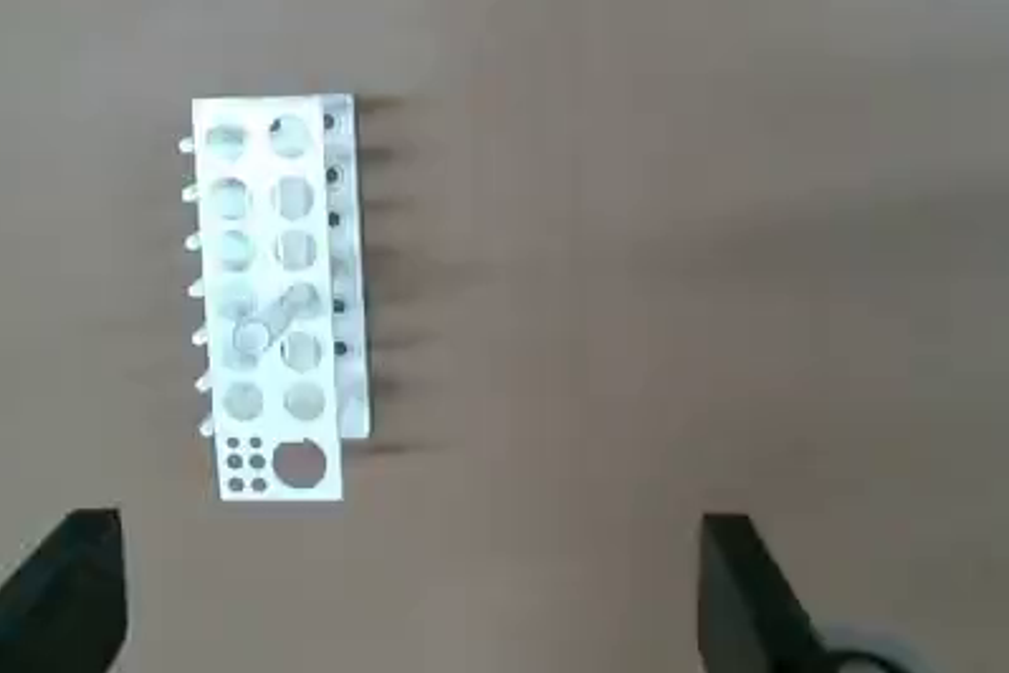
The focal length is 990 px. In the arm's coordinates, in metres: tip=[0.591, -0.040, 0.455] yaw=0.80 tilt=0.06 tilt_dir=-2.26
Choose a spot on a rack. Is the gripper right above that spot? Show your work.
Rack: at (274, 294)
Where the gripper would land: (510, 193)
Offset right in the picture ≈ -0.125 m
Offset up in the picture ≈ -0.045 m
Picture right, in the arm's axes = (cos(yaw), sin(yaw)) = (cos(0.80), sin(0.80)) = (0.697, 0.717)
Picture up, in the arm's axes = (-sin(yaw), cos(yaw)) = (-0.717, 0.697)
Move = offset right · picture right + offset up · picture up = -0.125 · (0.697, 0.717) + (-0.045) · (-0.717, 0.697) = (-0.055, -0.121) m
New position = tip + move = (0.591, -0.040) + (-0.055, -0.121) = (0.536, -0.161) m
Length of the move = √((-0.055)² + (-0.121)²) = 0.133 m
Lined up (within 0.02 m)? 0.133 ≥ 0.02, so no
